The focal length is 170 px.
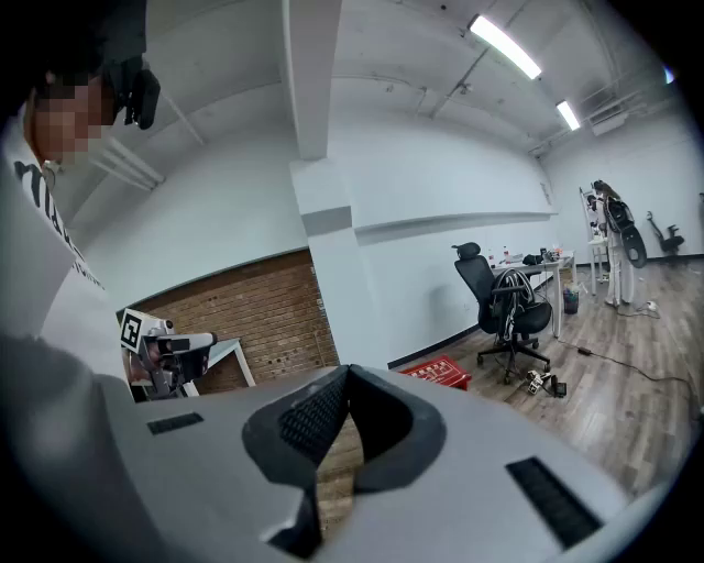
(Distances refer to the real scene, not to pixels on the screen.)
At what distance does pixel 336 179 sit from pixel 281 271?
966 mm

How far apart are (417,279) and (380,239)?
1.955 ft

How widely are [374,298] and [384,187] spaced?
114.2 centimetres

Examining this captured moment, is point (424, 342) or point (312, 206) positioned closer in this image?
point (312, 206)

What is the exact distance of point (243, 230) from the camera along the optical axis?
133.8cm

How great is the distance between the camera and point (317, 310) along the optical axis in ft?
5.158

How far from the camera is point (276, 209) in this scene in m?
1.392

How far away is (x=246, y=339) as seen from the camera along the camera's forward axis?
144.9 centimetres

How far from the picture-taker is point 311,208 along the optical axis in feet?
4.029

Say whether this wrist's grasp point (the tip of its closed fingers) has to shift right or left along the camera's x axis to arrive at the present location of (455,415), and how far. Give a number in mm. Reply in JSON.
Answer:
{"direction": "right", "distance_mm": 50}

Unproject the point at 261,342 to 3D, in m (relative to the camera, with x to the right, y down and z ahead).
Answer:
(-0.881, 0.568, 1.474)

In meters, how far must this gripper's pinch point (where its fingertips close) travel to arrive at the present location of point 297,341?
1.597

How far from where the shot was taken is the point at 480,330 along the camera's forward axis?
5.944ft

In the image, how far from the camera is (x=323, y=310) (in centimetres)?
158.3

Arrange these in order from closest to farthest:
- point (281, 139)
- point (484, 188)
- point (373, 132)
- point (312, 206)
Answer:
point (312, 206) → point (281, 139) → point (373, 132) → point (484, 188)

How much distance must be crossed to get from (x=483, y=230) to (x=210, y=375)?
3.855 metres

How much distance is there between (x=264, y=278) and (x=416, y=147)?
7.540 ft

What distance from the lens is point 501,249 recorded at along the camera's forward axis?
1957 mm

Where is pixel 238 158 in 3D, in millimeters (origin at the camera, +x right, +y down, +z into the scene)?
(-1198, -1342, 1313)

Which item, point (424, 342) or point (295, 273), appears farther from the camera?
point (424, 342)

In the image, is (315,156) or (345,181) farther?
(345,181)

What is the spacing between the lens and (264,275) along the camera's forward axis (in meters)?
1.493

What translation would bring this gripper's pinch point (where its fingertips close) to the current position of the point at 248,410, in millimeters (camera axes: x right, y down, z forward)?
(-35, -1, -54)

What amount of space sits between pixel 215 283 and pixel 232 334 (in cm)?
55.0

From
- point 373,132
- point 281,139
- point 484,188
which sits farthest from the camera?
point 484,188

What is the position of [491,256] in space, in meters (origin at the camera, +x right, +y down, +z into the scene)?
(1.969, -0.396, 1.915)

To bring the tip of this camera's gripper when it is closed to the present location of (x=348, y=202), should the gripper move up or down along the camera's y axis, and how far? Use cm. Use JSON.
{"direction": "up", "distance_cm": 72.2}
